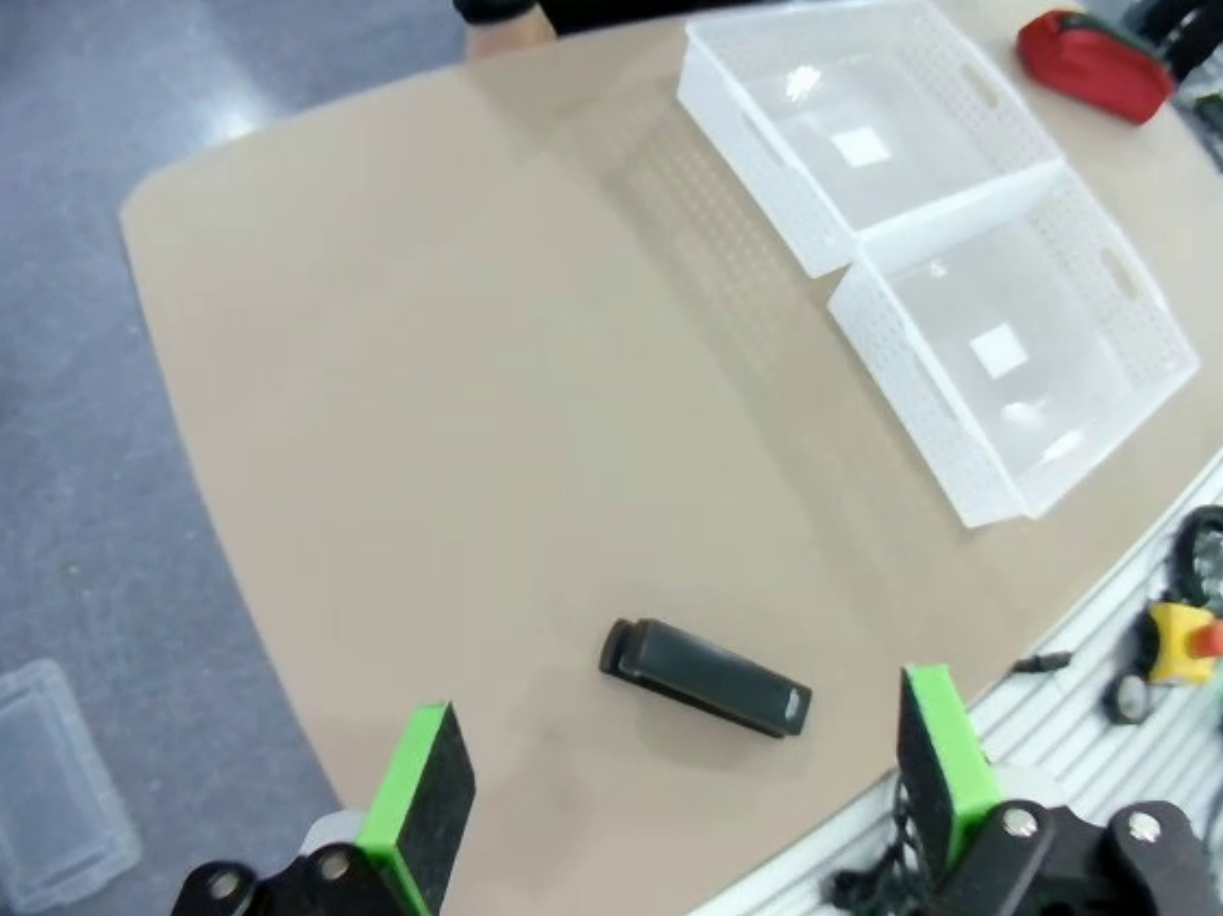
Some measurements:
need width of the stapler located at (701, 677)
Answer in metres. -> 0.035
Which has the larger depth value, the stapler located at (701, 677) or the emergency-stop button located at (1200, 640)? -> emergency-stop button
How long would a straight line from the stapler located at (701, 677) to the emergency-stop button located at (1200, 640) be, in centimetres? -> 57.7
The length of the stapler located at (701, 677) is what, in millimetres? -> 120
